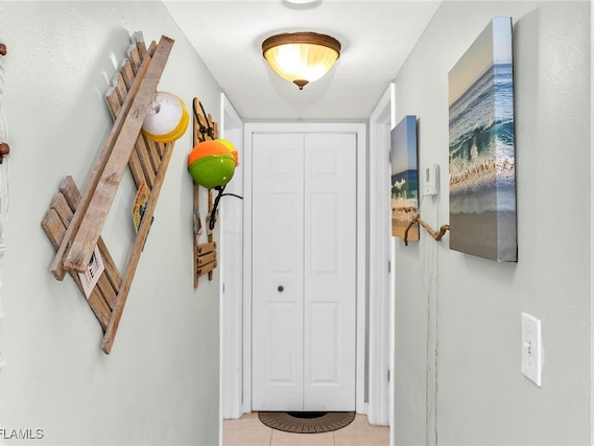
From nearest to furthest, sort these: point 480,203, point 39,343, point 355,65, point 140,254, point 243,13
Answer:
point 39,343 → point 480,203 → point 140,254 → point 243,13 → point 355,65

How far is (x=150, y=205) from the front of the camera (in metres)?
1.58

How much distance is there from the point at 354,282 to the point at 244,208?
1.00 metres

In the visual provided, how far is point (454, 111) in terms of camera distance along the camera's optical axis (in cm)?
147

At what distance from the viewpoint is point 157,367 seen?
1767 mm

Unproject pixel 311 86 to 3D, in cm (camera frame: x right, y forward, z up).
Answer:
(8, 279, 78)

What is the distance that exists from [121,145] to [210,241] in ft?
4.52

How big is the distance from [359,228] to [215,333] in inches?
55.9

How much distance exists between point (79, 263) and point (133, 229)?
47 centimetres

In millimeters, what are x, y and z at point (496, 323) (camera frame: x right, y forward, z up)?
(511, 1242, -257)

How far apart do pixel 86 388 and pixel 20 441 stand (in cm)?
28

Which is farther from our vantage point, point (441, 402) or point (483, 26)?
point (441, 402)

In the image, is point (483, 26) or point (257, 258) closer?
point (483, 26)

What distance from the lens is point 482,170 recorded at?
1226 millimetres

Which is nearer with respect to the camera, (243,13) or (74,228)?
(74,228)

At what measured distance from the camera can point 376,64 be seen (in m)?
2.41

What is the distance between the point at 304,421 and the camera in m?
3.58

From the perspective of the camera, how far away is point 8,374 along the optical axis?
0.90 metres

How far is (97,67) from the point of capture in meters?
1.27

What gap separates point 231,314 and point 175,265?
170 centimetres

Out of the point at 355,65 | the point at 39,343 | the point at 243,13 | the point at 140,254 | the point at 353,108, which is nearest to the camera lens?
the point at 39,343

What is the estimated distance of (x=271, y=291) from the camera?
3726 millimetres

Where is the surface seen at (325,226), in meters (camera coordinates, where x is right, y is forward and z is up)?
(0.21, 3.70, -0.02)
